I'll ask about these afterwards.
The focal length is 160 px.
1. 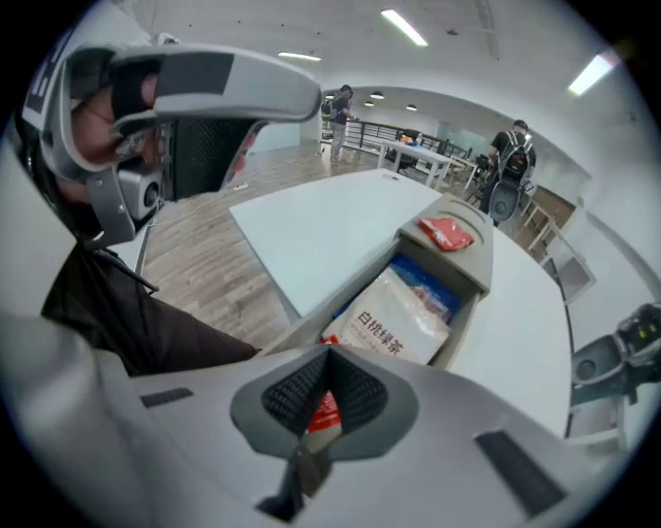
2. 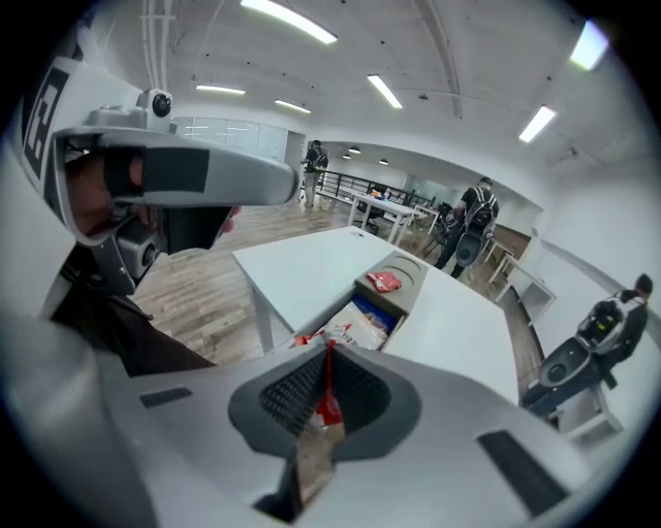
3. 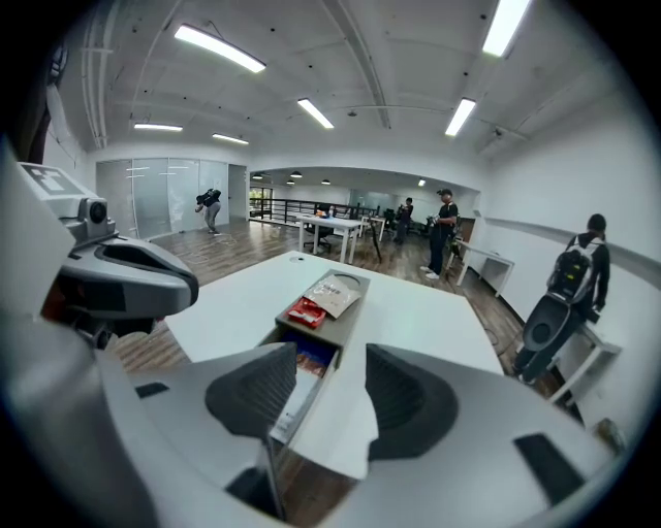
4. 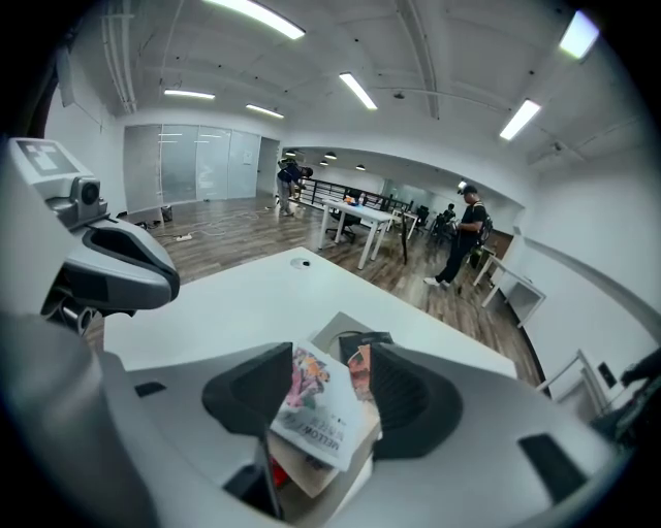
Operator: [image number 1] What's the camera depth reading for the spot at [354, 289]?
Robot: around 15.3 cm
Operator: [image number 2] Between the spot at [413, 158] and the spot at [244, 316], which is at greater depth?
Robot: the spot at [413, 158]
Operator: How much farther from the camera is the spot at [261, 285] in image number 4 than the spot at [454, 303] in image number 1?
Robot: 19.7 cm
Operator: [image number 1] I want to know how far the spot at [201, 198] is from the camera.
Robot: around 191.5 cm
